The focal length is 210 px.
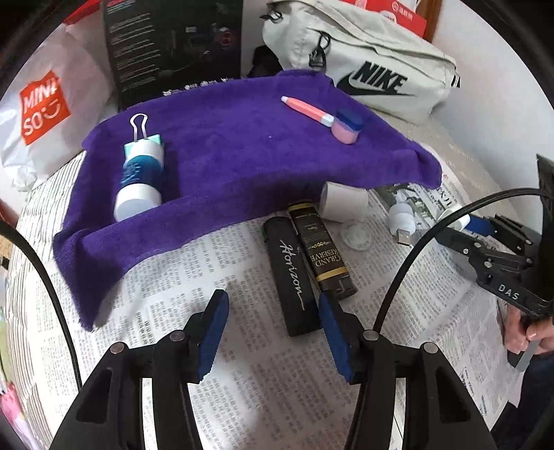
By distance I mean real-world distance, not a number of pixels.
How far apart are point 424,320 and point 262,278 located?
12.7cm

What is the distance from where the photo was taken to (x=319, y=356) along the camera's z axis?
112 millimetres

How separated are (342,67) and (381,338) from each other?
1.152ft

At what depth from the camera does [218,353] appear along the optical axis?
0.110 metres

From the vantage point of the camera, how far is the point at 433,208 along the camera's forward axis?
184 mm

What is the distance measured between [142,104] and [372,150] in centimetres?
29.5

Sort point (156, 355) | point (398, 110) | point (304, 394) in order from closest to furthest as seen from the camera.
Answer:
point (156, 355) < point (304, 394) < point (398, 110)

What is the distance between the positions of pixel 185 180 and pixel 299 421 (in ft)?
0.652

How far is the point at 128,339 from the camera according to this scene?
106 millimetres

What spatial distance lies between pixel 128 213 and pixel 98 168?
105 mm

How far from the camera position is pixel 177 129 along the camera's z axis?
212 mm

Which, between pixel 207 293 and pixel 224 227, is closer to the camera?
pixel 207 293

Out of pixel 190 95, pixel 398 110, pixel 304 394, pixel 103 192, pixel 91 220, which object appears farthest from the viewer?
pixel 398 110

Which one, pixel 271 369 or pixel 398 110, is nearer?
pixel 271 369

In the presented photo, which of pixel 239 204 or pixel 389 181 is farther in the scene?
pixel 389 181

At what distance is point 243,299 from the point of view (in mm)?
129

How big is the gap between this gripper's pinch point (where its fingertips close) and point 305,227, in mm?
52

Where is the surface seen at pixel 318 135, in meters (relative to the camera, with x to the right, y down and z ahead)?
(0.052, -0.120, 0.217)

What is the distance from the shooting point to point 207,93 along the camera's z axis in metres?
0.222

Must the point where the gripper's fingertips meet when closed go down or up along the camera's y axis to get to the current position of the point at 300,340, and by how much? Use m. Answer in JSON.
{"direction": "down", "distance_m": 0.025}

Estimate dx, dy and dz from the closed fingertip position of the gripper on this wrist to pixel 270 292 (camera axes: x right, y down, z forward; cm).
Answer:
(-0.1, -0.2, 0.2)

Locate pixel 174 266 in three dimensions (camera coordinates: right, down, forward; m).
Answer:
(-0.069, 0.018, 0.136)

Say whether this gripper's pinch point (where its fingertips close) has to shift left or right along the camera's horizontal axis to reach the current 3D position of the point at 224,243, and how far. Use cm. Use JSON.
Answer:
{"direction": "left", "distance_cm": 3.5}

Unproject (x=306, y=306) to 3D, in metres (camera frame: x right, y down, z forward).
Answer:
(0.019, 0.038, 0.118)

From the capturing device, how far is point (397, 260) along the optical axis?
0.489ft

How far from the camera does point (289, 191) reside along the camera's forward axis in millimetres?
145

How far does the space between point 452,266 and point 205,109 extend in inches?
13.18
